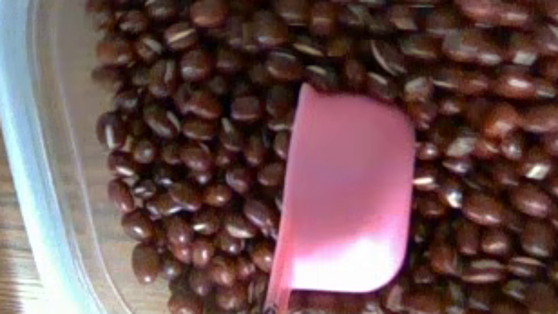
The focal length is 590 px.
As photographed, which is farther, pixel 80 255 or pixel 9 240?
pixel 9 240

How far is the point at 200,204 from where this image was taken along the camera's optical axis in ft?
0.42

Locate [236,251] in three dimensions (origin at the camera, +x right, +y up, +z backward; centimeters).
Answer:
(-0.9, -2.0, -12.9)

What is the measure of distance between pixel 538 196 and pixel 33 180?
101mm

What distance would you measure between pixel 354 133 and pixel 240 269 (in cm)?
4.0

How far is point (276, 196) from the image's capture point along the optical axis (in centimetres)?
12.4

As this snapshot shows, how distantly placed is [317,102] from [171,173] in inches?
1.46

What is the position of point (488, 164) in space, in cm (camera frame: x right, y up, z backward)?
(4.1, -0.1, -11.5)

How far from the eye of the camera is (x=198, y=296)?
135 mm

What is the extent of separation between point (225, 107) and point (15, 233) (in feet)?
0.52

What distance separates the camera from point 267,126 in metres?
0.12

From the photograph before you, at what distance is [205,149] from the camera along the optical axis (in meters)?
0.13

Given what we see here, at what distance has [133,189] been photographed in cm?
13.3

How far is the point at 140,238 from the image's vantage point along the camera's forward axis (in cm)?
13.5

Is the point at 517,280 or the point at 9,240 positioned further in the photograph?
the point at 9,240

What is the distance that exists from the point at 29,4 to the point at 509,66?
93mm

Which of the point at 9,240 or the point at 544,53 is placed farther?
the point at 9,240

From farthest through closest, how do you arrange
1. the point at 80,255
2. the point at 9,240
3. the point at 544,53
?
1. the point at 9,240
2. the point at 80,255
3. the point at 544,53

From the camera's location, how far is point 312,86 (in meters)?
0.12

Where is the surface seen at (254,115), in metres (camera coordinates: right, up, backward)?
(-0.005, 0.009, -0.120)

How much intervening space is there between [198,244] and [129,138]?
0.03 m

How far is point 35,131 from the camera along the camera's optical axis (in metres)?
0.12

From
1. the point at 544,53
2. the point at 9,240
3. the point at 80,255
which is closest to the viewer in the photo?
the point at 544,53
